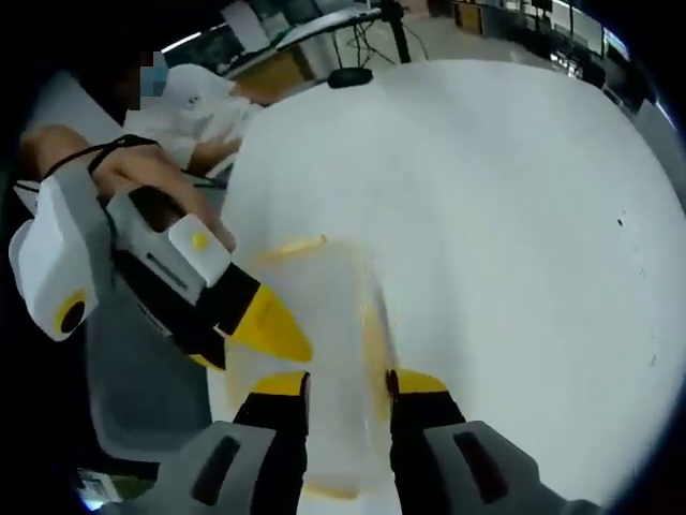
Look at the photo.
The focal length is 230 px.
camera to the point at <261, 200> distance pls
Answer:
12.0 inches.
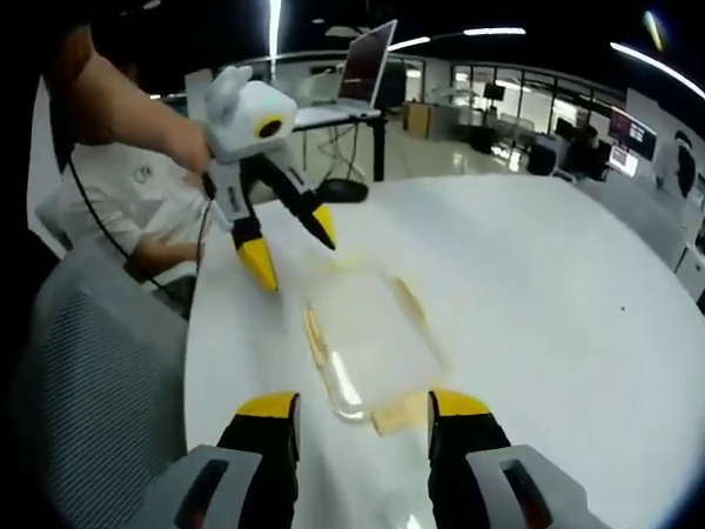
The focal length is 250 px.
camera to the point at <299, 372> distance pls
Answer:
8.1 inches.
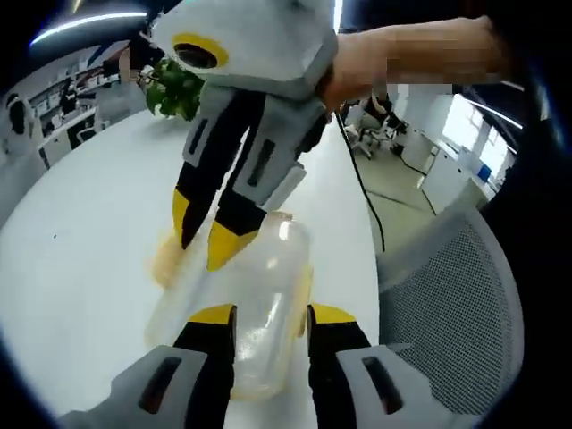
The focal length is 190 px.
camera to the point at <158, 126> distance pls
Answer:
22.7 inches.
